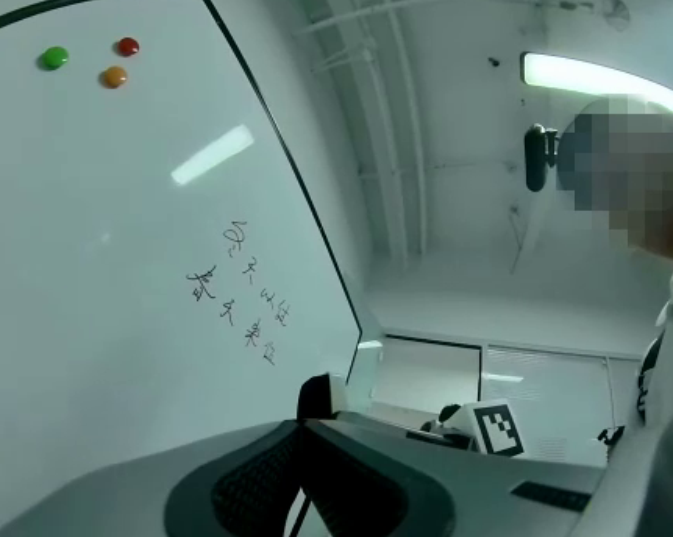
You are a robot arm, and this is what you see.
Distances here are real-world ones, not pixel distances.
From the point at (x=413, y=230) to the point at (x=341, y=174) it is 115.9 cm.
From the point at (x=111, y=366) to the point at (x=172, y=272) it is 14.2 cm.
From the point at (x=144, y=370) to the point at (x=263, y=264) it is 28.0 cm.
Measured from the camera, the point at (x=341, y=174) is 193.7 cm away.
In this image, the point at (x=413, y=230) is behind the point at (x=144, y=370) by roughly 248.0 cm.
